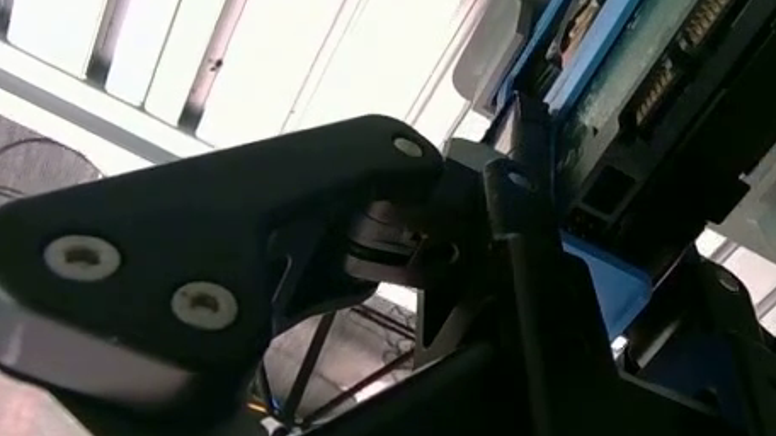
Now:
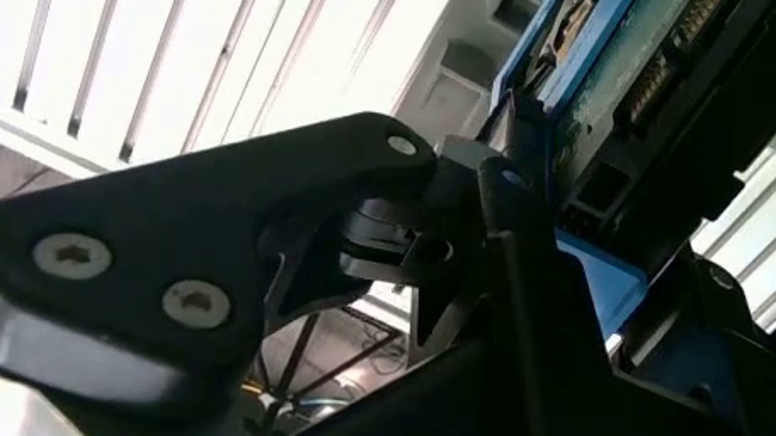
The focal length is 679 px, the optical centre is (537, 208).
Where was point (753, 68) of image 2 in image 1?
moved
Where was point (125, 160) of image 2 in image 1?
[1, 37]
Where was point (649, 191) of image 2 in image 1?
moved
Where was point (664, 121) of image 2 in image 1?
moved
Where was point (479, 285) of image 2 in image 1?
on the gripper
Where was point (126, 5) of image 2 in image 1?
out of view
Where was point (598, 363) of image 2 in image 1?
on the gripper
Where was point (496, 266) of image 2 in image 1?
on the gripper
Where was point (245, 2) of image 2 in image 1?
out of view
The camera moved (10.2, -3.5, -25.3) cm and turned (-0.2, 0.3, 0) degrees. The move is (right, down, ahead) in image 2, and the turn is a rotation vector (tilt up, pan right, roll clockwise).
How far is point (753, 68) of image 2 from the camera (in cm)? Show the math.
Match in image 1: it moved, so can't triangulate
Depth by eye: about 11.3 cm
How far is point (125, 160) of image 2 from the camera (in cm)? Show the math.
Match in image 1: (1, 37)
Lens distortion: too large to triangulate
Depth by eye: about 52.8 cm
